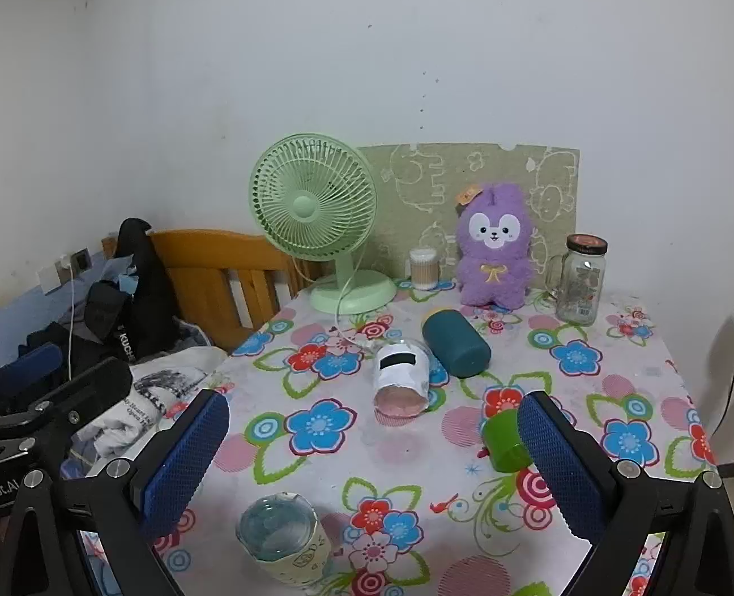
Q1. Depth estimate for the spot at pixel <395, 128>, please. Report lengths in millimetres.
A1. 617 mm or so.

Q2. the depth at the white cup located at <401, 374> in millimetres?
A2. It's about 369 mm away.

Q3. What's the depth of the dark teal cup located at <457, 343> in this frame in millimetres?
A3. The camera is 434 mm from the dark teal cup located at <457, 343>.

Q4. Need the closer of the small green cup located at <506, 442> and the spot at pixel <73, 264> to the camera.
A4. Closer: the small green cup located at <506, 442>

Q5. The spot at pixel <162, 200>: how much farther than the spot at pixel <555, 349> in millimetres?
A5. Around 445 mm, I think.

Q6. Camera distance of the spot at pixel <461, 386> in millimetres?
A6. Around 421 mm.

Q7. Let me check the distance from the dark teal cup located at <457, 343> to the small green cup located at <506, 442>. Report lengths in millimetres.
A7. Around 166 mm.

